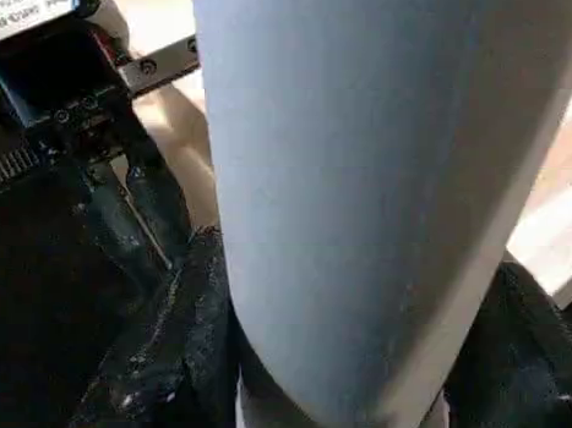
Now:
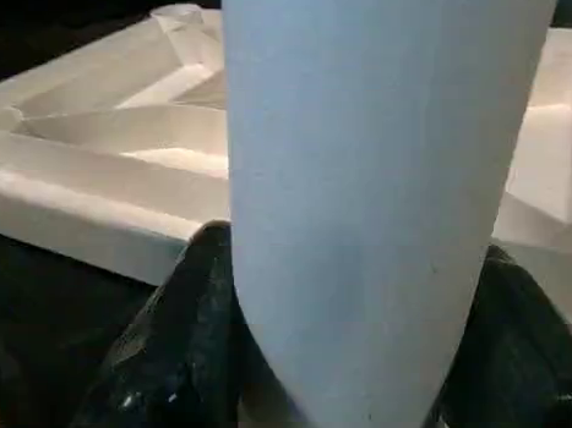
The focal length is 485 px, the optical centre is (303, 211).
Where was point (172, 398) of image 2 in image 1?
on the gripper
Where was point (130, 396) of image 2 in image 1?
on the gripper
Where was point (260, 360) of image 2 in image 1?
on the gripper
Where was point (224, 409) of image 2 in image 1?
on the gripper
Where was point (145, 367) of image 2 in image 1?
on the gripper
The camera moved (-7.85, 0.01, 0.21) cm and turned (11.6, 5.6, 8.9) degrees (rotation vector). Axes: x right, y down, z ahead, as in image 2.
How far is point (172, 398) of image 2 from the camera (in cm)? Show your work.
In image 1: it moves with the camera, so can't triangulate
Estimated depth ~ 5.1 cm
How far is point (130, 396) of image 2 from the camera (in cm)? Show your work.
In image 1: it moves with the camera, so can't triangulate
Estimated depth ~ 5.0 cm
